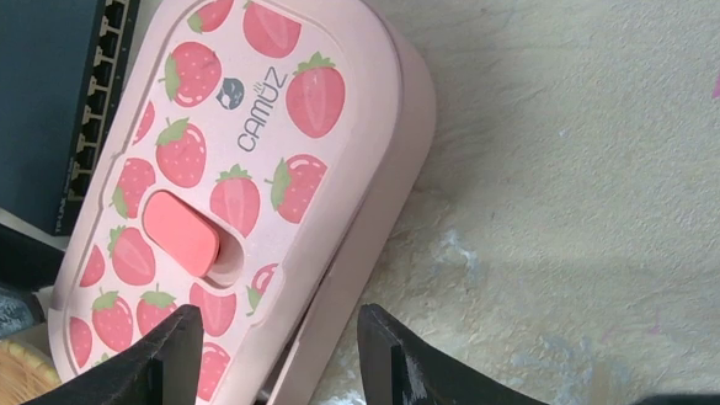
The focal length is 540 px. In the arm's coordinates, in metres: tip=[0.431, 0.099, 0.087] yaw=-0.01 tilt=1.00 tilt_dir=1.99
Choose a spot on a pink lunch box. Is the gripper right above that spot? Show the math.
Pink lunch box: at (271, 137)
Where the gripper would land: (380, 312)
Error right in the image ≈ -0.011 m
Error up in the image ≈ 0.059 m
Image right, in the arm's axes = (cos(yaw), sin(yaw)) = (cos(-0.01), sin(-0.01)) = (1.000, -0.010)
Image up, in the arm's axes = (-sin(yaw), cos(yaw)) = (0.010, 1.000)
Move = error right × image right + error up × image up = -0.011 × (1.000, -0.010) + 0.059 × (0.010, 1.000) = (-0.010, 0.059) m
Goal = tip + move = (0.431, 0.099) + (-0.010, 0.059) = (0.421, 0.158) m
Length of the move = √((-0.010)² + 0.059²) = 0.060 m
Lined up (within 0.02 m)? 0.060 ≥ 0.02, so no
